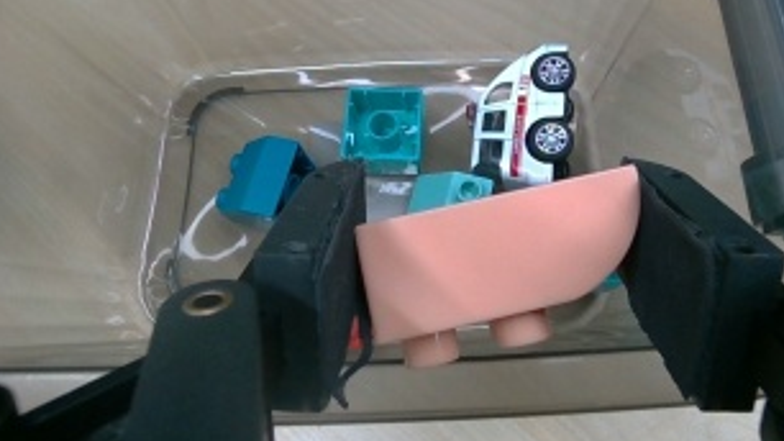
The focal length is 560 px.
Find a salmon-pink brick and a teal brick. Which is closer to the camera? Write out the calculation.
Salmon-pink brick: at (498, 252), depth ≈ 8.9 cm
Teal brick: at (383, 129), depth ≈ 23.5 cm
Compare the depths: 8.9 < 23.5
Closer: salmon-pink brick
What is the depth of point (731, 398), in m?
0.075
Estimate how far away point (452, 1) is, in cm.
28.3
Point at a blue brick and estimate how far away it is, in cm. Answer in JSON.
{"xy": [260, 175], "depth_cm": 21.4}
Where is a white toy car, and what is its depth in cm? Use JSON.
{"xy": [523, 119], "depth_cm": 21.0}
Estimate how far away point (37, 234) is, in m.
0.245
